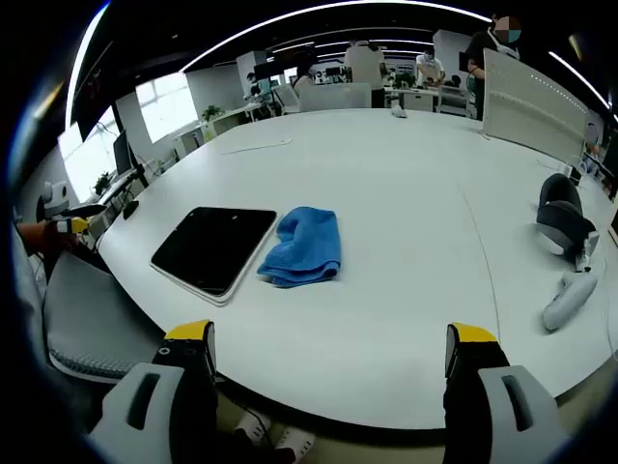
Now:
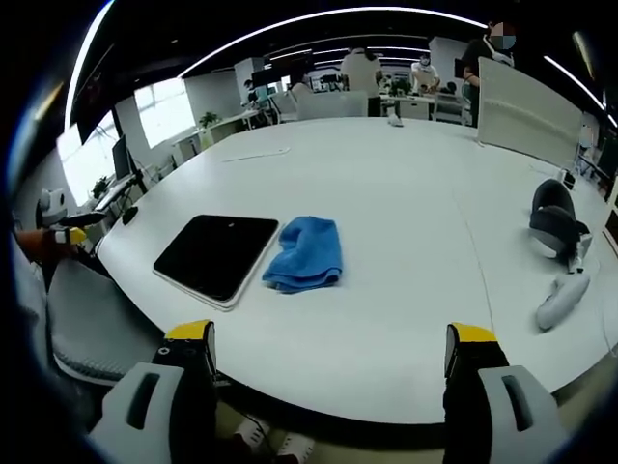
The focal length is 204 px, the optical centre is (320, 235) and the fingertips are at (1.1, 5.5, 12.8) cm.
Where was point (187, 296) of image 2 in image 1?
[183, 290]
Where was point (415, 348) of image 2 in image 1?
[415, 347]
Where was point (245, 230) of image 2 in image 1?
[243, 222]
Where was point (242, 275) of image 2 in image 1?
[238, 269]
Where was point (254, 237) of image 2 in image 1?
[251, 229]
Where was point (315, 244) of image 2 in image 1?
[313, 236]
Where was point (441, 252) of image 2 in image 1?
[445, 246]
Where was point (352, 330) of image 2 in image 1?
[351, 327]
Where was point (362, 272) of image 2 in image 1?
[362, 265]
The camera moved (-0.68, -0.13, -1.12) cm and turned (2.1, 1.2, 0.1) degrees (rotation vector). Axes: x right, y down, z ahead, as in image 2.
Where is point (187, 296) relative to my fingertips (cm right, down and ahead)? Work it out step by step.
Same point in image 1: (183, 290)
Lens distortion: too large to triangulate
Estimated depth ~ 23.4 cm
Right of the camera ~ -18.6 cm
Down from the camera ~ 8.5 cm
From the fingertips = (right, down, depth) - fingertips = (-18.6, 8.5, 23.4) - (1.1, 5.5, 12.8) = (-19.7, 3.0, 10.6) cm
Between the fingers? no
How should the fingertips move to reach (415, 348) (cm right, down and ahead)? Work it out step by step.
Same point in image 1: (415, 347)
Lens distortion: too large to triangulate
Estimated depth ~ 15.6 cm
Right of the camera ~ 9.0 cm
Down from the camera ~ 10.6 cm
From the fingertips = (right, down, depth) - fingertips = (9.0, 10.6, 15.6) - (1.1, 5.5, 12.8) = (7.9, 5.1, 2.8) cm
Between the fingers? no
